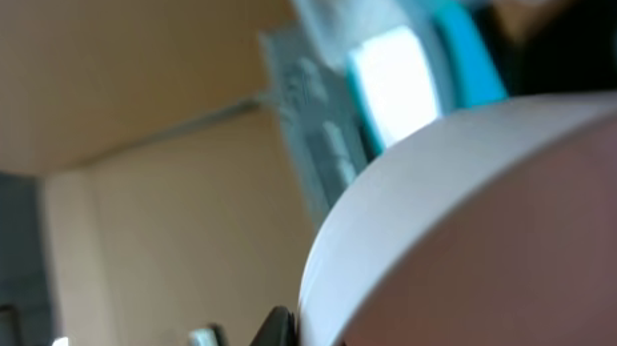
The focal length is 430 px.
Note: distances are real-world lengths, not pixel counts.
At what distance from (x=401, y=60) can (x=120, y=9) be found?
0.459 meters

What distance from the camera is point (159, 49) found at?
73.2cm

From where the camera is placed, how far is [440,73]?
30.0cm

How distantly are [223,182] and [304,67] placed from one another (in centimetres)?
61.4

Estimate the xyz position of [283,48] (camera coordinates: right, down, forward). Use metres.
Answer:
(-0.034, -0.166, 0.577)

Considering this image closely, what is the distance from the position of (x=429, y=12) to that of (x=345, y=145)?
0.903 feet

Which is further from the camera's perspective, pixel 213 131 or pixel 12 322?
pixel 12 322

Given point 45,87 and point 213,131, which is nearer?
point 45,87

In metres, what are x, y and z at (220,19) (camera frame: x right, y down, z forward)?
(-0.146, -0.255, 0.713)

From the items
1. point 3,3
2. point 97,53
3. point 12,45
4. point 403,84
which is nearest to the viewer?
point 403,84

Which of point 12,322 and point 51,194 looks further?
point 12,322

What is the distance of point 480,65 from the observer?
259 mm

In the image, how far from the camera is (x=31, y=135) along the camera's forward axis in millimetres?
834

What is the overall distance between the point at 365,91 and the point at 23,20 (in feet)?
1.550

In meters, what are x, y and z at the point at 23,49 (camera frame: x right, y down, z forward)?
(-0.416, -0.180, 0.616)

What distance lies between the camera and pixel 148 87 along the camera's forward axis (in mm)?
826

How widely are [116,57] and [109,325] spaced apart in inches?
28.20

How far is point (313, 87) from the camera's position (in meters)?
0.569

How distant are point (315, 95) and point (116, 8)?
0.316m

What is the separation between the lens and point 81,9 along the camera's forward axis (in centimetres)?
58.6

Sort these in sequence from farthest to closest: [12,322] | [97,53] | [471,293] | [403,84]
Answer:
[12,322] → [97,53] → [403,84] → [471,293]

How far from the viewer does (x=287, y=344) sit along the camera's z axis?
7.7 cm

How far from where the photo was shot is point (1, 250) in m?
2.529
